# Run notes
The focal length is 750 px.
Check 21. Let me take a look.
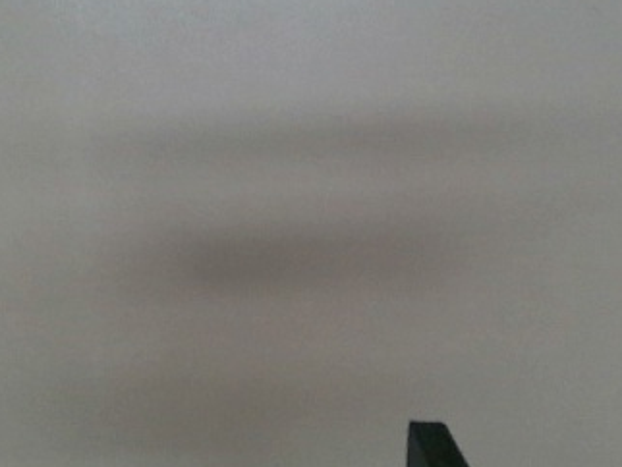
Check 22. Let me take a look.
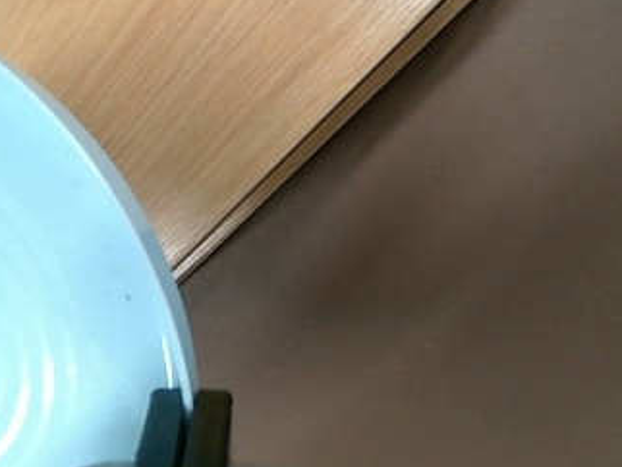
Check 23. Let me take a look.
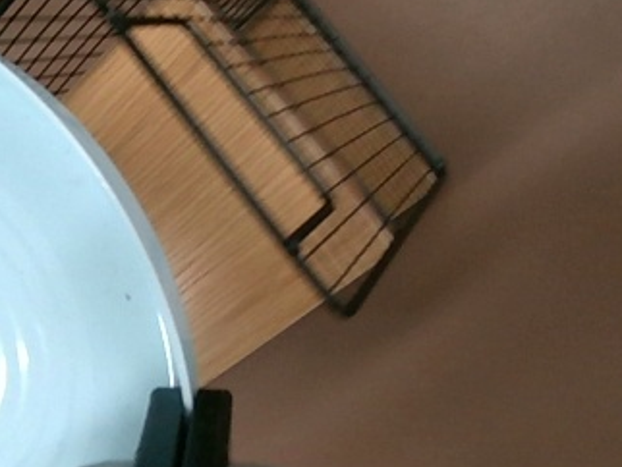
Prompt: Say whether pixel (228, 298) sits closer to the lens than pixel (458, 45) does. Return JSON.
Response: {"answer": true}

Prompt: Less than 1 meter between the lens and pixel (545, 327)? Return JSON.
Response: {"answer": true}

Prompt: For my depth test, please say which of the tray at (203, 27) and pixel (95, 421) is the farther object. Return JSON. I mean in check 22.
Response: {"answer": "tray at (203, 27)"}

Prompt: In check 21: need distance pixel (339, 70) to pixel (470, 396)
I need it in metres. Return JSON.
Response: {"answer_m": 0.279}

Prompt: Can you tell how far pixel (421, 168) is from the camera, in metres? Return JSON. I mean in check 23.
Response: {"answer_m": 0.443}

